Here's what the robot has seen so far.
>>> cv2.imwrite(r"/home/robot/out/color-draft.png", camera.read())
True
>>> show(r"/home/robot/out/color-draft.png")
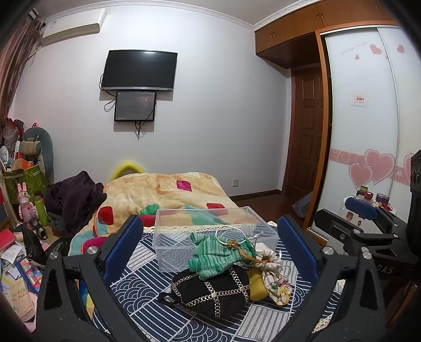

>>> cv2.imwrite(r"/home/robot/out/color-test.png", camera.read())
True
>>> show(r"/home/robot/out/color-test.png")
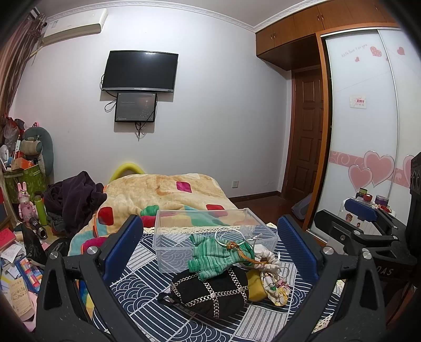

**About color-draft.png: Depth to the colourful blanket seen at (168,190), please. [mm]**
The depth is 811 mm.

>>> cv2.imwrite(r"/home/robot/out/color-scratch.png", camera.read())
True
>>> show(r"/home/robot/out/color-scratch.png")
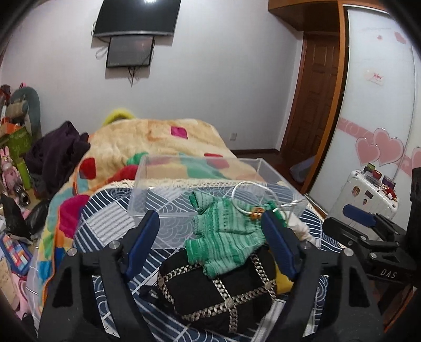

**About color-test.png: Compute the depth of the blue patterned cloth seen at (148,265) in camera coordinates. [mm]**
It's roughly 277 mm from the lens.

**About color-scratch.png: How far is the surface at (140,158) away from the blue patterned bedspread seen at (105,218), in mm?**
The distance is about 375 mm.

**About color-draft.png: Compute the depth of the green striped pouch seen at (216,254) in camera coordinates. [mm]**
Approximately 227 mm.

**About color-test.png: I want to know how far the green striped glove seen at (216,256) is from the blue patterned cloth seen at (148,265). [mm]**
161 mm

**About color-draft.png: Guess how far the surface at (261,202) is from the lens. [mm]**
2145 mm, roughly.

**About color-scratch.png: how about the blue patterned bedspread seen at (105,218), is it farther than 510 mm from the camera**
no

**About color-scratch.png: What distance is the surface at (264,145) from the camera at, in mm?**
Close to 2251 mm.

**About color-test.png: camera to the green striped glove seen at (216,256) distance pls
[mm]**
Roughly 230 mm from the viewpoint.

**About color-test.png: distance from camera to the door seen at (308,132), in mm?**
Roughly 1874 mm.

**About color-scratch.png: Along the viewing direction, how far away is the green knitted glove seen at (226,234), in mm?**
138 mm.

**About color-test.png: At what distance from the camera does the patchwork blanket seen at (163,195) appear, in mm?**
That's 778 mm.

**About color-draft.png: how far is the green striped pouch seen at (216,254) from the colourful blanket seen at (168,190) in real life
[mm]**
roughly 627 mm

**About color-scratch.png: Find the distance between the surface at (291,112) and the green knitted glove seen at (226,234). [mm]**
It comes to 2361 mm.

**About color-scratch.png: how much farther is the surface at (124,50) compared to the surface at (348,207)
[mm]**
Roughly 741 mm.

